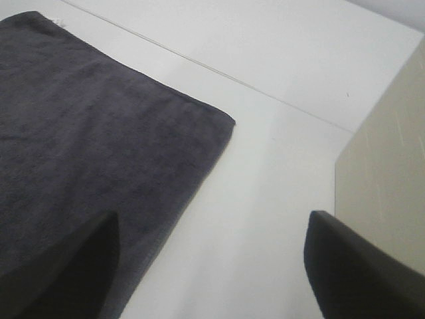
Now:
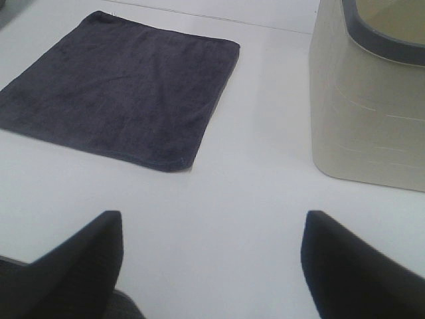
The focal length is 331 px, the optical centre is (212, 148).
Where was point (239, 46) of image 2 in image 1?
[234, 123]
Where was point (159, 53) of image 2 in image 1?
[103, 105]
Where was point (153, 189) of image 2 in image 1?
out of view
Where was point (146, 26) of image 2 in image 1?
[101, 55]
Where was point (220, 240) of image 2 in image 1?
out of view
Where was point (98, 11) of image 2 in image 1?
[35, 12]
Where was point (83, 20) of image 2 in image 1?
[5, 19]
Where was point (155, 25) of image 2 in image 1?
[117, 57]
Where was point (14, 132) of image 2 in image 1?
out of view
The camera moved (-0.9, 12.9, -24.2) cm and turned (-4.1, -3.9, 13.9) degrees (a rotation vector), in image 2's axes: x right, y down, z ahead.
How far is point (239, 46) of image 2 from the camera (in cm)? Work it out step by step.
In image 1: (234, 123)
Lens distortion: small
Corrected for the turn = (234, 123) rotated by (4.1, 3.9, -13.9) degrees = (247, 92)
Disparity in y = 92 − 46 = 46 px
Pixels from centre = 92 − 148 = -56 px
Depth = (focal length × move down − pixels from centre × move ahead) / disparity = (331 × 12.9 − (-56) × (-24.2)) / 46 = (4269.9 − 1355.2) / 46 = 2914.7 / 46 = 63.4 cm
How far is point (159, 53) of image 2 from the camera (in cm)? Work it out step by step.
In image 1: (103, 105)
Lens distortion: small
Corrected for the turn = (103, 105) rotated by (4.1, 3.9, -13.9) degrees = (117, 107)
Disparity in y = 107 − 53 = 54 px
Pixels from centre = 107 − 148 = -41 px
Depth = (focal length × move down − pixels from centre × move ahead) / disparity = (331 × 12.9 − (-41) × (-24.2)) / 54 = (4269.9 − 992.2) / 54 = 3277.7 / 54 = 60.7 cm
